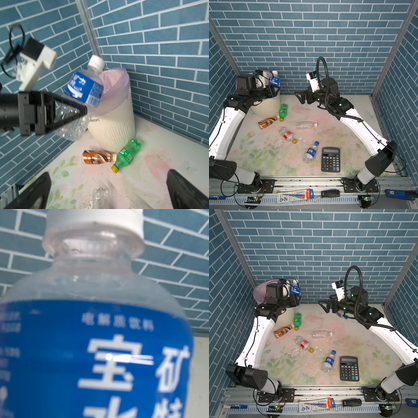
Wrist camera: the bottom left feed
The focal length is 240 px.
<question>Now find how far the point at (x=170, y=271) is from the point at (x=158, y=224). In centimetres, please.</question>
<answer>14.3 centimetres</answer>
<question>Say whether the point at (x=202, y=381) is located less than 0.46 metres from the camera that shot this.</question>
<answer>no</answer>
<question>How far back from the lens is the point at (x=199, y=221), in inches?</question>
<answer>19.7 inches</answer>
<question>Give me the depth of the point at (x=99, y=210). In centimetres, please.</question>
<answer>6.8 centimetres</answer>
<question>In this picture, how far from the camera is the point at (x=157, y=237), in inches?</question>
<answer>19.8 inches</answer>
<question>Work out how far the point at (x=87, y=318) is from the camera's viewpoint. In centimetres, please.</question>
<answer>5.0 centimetres</answer>
